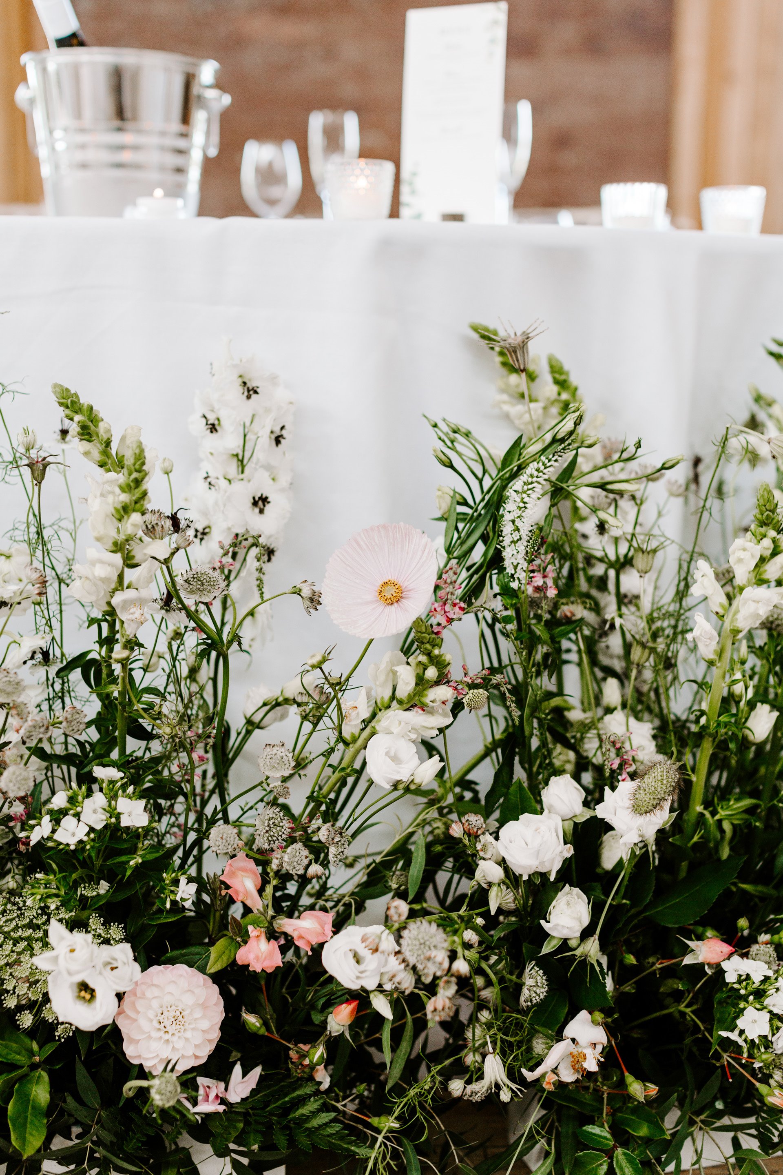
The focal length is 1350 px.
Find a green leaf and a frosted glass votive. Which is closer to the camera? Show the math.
Green leaf: pixel (694, 893), depth ≈ 117.1 cm
Frosted glass votive: pixel (359, 188), depth ≈ 142.3 cm
Depths: 117.1 < 142.3
Closer to the camera: green leaf
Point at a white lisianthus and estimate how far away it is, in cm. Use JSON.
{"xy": [534, 844], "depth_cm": 110.2}
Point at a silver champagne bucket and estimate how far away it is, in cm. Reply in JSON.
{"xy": [120, 127], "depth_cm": 134.5}
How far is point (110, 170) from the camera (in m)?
1.373
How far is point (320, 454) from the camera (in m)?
1.355
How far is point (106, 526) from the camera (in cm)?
107.6
